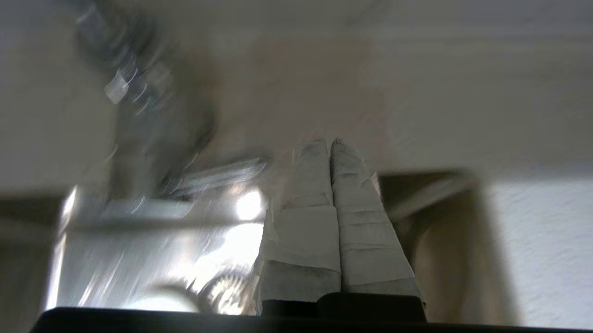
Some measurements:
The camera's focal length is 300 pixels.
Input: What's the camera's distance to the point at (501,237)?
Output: 0.251 m.
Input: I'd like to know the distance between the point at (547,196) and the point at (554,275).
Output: 0.066 m.
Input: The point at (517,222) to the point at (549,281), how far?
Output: 0.051 m.
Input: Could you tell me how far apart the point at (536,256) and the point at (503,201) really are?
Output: 0.051 m.
